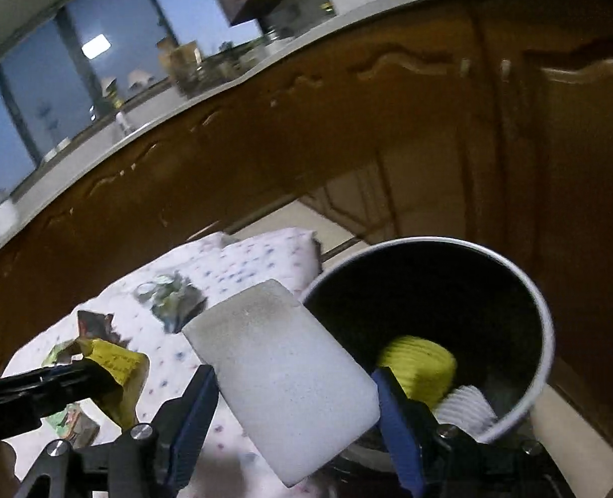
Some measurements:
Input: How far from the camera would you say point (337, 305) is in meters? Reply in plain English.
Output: It's about 0.28 m away.
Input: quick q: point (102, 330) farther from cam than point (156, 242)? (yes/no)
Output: no
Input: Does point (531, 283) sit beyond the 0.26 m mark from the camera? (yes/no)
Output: no
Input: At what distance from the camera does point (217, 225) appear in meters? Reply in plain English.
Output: 1.66 m or so.
